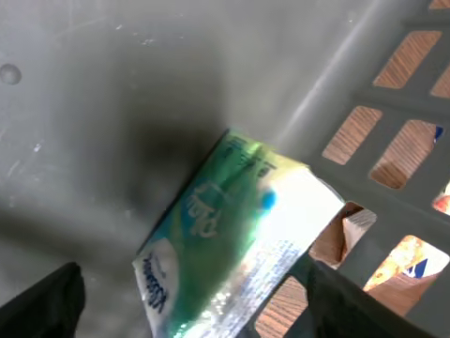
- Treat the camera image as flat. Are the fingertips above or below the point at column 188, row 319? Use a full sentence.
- The fingertips appear above the point at column 188, row 319 in the camera image.
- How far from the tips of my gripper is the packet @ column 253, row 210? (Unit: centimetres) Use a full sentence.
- The separation between the fingertips and the packet @ column 253, row 210 measures 2.8 centimetres.
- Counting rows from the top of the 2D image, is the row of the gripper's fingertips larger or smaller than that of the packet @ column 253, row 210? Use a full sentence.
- The row number is larger for the gripper's fingertips.
